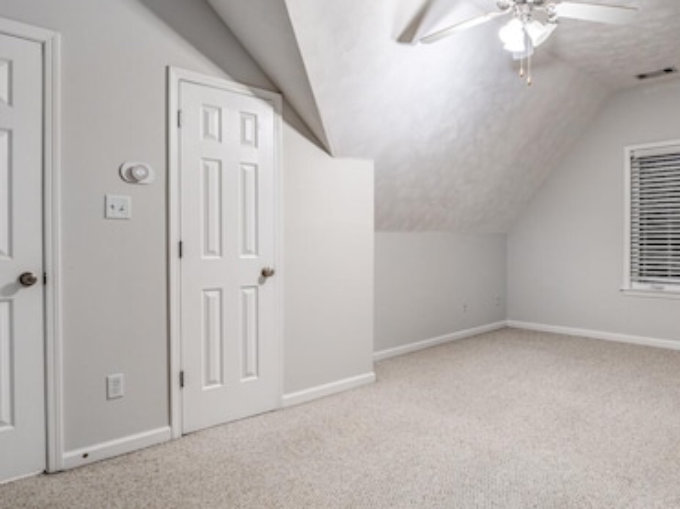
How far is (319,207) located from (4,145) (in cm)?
181

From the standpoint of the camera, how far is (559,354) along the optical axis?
185 inches

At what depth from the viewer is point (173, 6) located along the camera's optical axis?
9.49 ft

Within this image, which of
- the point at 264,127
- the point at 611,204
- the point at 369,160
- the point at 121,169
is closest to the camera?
the point at 121,169

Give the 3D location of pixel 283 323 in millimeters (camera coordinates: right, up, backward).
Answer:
(-362, -456, -3414)

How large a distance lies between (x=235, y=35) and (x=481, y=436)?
9.11 feet

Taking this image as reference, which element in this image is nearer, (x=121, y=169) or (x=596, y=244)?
(x=121, y=169)

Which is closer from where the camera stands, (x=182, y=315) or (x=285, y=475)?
(x=285, y=475)

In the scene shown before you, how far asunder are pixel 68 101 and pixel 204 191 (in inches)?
31.3

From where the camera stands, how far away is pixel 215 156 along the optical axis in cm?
307

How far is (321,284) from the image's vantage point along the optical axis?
3623mm

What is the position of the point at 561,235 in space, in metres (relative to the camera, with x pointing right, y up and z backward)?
(2.58, 0.22, -5.65)

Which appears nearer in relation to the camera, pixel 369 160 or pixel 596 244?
pixel 369 160

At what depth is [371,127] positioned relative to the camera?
11.8 feet

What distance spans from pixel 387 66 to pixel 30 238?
2.25 m

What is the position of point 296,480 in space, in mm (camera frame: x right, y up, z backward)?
(-194, -1056, -2395)

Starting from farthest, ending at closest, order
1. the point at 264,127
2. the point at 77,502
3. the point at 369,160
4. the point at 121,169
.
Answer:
the point at 369,160 → the point at 264,127 → the point at 121,169 → the point at 77,502

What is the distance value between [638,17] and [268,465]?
377 centimetres

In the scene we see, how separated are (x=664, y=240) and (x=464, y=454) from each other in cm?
372

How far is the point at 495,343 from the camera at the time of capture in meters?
5.24

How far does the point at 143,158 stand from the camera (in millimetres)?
2806

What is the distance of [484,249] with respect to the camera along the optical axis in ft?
19.1

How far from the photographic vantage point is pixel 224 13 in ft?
9.90
